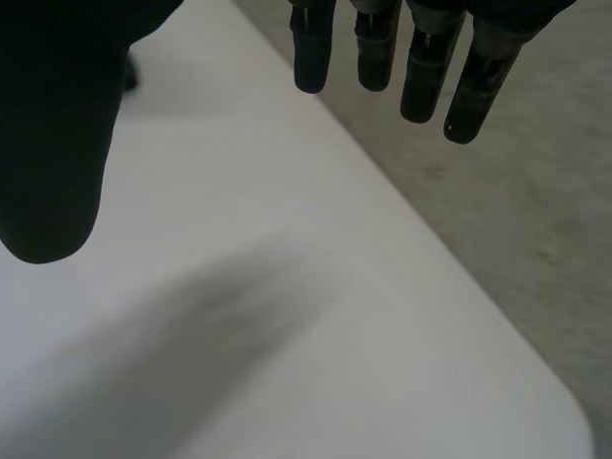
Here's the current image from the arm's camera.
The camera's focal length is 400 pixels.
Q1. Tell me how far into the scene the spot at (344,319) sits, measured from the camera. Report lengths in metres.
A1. 0.397 m.

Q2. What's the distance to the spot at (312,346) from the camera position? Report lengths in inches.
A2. 13.7 in.

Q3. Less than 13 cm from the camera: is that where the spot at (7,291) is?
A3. No.

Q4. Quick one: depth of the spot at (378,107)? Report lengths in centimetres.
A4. 68.2 cm.

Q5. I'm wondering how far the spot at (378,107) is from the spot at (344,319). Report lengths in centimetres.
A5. 42.5 cm.

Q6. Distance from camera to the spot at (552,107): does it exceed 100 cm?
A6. No.

